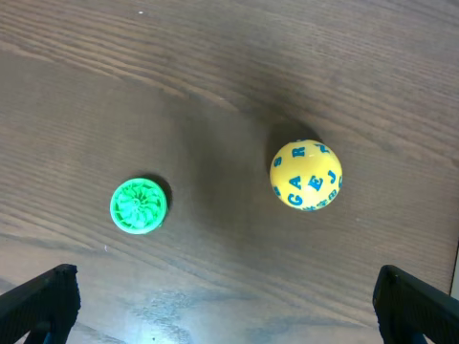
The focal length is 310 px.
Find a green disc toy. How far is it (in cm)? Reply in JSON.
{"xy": [138, 204], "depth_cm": 28.6}
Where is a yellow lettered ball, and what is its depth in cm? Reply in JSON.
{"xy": [306, 173], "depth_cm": 26.2}
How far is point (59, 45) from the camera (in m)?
0.352
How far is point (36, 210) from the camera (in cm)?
30.5
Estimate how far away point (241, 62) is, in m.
0.356
